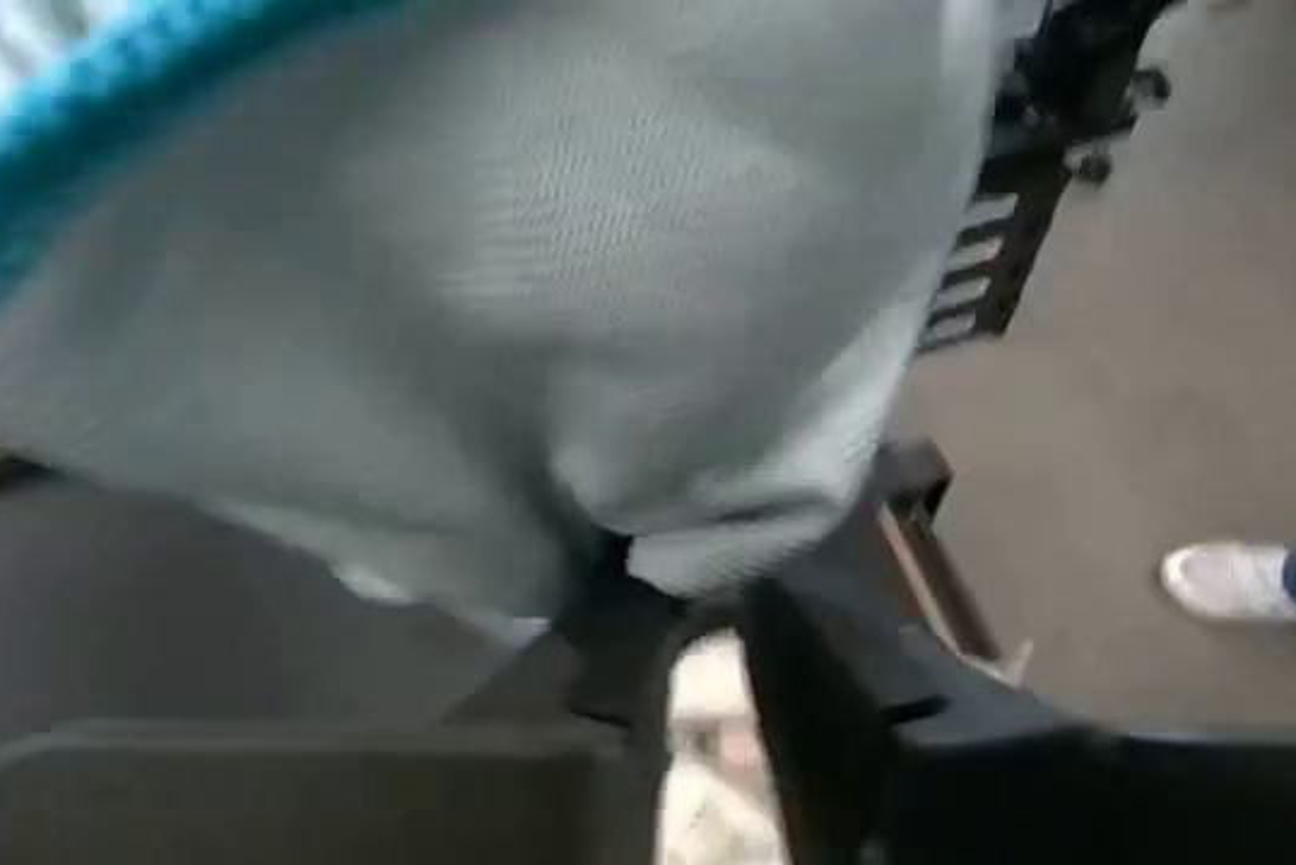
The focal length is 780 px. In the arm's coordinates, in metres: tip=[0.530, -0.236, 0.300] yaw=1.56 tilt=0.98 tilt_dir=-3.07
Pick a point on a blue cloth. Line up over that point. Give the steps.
Blue cloth: pixel (461, 287)
Going straight down, the gripper lands at: (707, 578)
Error right in the image ≈ -0.021 m
Error up in the image ≈ 0.010 m
Image right, in the arm's axes = (cos(yaw), sin(yaw)) = (cos(1.56), sin(1.56)) = (0.011, 1.000)
Image up, in the arm's axes = (-sin(yaw), cos(yaw)) = (-1.000, 0.011)
Move = error right × image right + error up × image up = -0.021 × (0.011, 1.000) + 0.010 × (-1.000, 0.011) = (-0.010, -0.021) m
New position = tip + move = (0.530, -0.236) + (-0.010, -0.021) = (0.520, -0.257) m
Distance to move = √((-0.010)² + (-0.021)²) = 0.023 m
Lined up before moving (within 0.02 m)? 0.023 ≥ 0.02, so no
